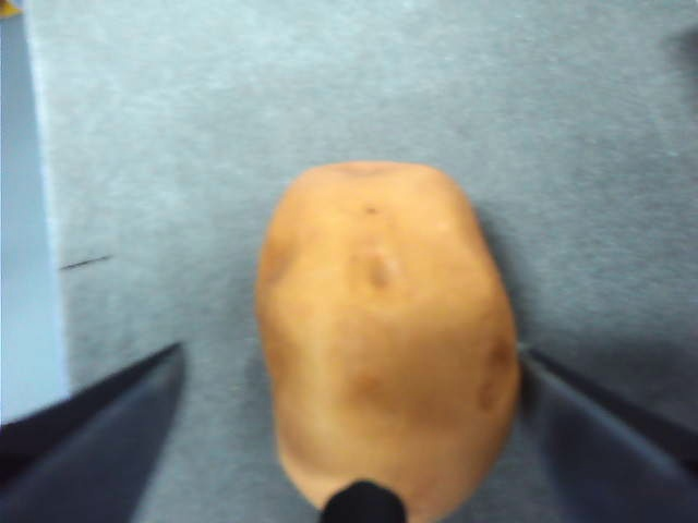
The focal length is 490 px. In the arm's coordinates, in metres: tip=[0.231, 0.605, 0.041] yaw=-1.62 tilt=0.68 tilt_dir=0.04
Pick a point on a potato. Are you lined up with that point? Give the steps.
Potato: pixel (385, 338)
Going straight down, the gripper lands at: (357, 354)
Offset right in the image ≈ 0.007 m
Offset up in the image ≈ -0.002 m
Image right, in the arm's axes = (cos(yaw), sin(yaw)) = (cos(-1.62), sin(-1.62)) = (-0.049, -0.999)
Image up, in the arm's axes = (-sin(yaw), cos(yaw)) = (0.999, -0.049)
Move = offset right × image right + offset up × image up = 0.007 × (-0.049, -0.999) + (-0.002) × (0.999, -0.049) = (-0.002, -0.007) m
Target = tip + move = (0.231, 0.605) + (-0.002, -0.007) = (0.229, 0.598) m
Distance to move = √((-0.002)² + (-0.007)²) = 0.007 m
Lined up (within 0.02 m)? 0.007 < 0.02, so yes
